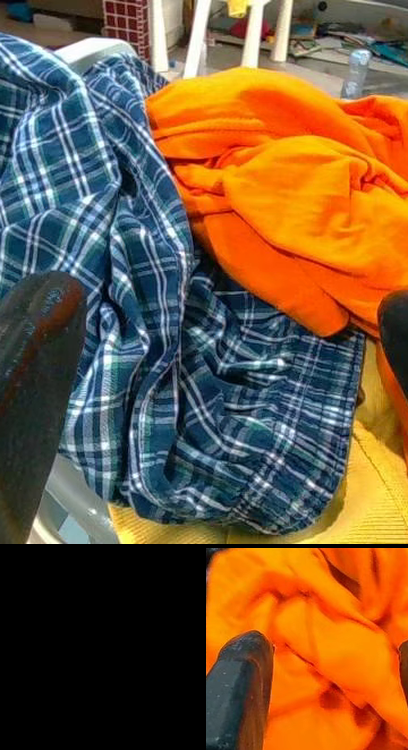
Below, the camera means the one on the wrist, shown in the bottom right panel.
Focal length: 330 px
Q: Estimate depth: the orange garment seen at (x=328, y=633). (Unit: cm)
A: Roughly 16.5 centimetres
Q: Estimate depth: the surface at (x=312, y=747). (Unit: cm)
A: Roughly 14.8 centimetres
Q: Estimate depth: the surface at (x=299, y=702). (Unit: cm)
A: Roughly 15.2 centimetres
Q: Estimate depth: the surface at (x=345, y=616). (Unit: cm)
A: Roughly 17.2 centimetres
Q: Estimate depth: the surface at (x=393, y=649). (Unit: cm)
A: Roughly 16.7 centimetres
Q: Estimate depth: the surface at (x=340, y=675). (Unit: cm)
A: Roughly 15.5 centimetres
